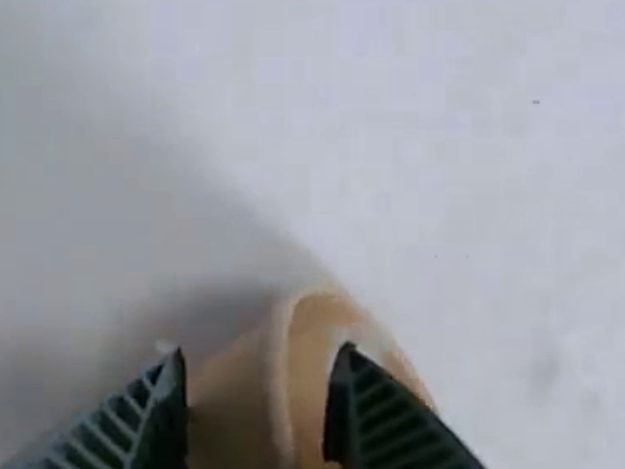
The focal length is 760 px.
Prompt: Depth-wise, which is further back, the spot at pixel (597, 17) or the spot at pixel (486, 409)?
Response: the spot at pixel (486, 409)

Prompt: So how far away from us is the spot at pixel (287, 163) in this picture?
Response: around 0.144 m

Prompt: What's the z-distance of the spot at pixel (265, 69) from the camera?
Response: around 0.138 m

